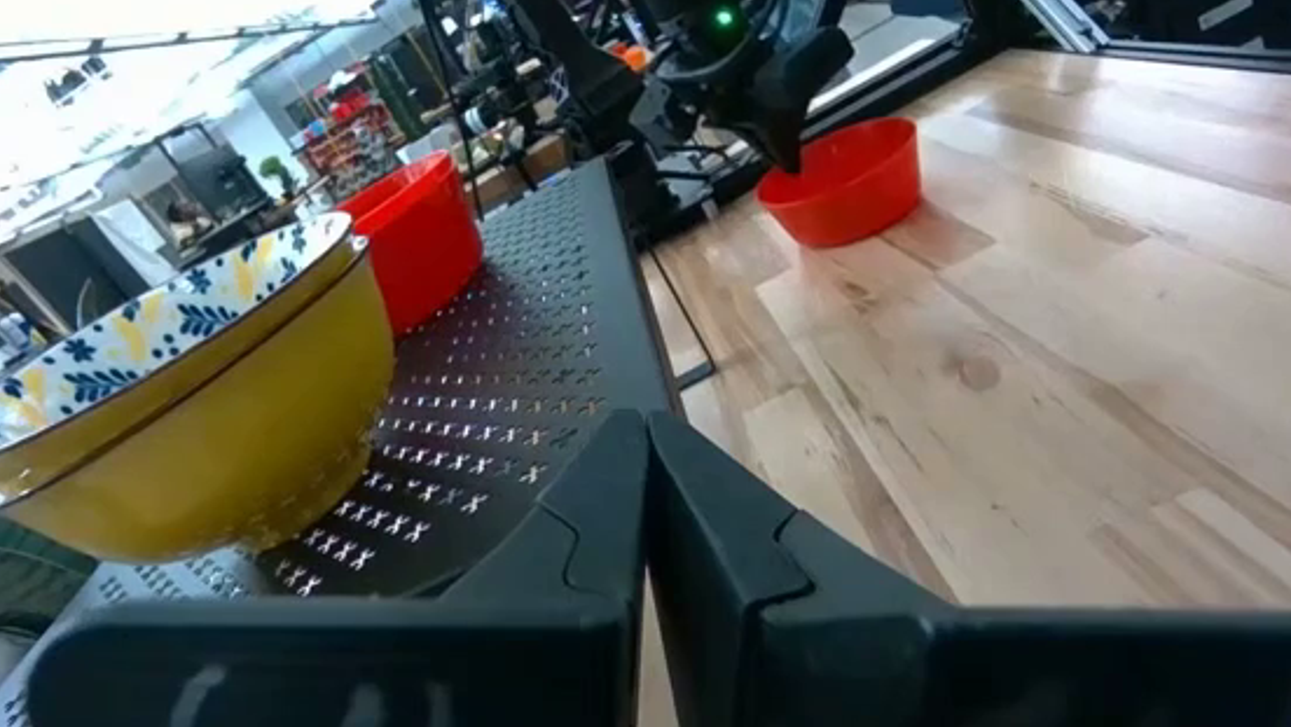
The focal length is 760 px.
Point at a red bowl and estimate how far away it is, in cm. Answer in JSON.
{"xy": [852, 192], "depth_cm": 51.3}
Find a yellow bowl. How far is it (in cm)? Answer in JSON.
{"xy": [244, 461], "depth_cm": 19.8}
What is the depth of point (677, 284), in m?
0.64
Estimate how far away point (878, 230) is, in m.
0.53
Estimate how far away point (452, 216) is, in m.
0.37
